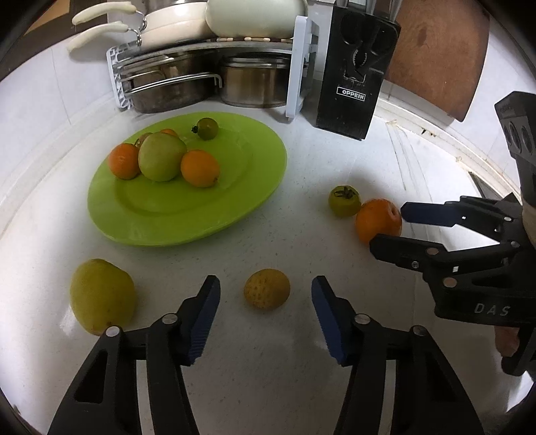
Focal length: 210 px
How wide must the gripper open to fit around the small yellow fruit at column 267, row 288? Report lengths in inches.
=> ~1.1 inches.
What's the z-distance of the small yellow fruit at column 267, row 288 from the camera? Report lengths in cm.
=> ~11.5 centimetres.
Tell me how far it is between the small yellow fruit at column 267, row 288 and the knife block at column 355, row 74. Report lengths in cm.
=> ~28.9 centimetres.
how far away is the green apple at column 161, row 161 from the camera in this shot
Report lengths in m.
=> ~0.160 metres.
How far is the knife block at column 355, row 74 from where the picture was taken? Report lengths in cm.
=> ~20.5 centimetres.
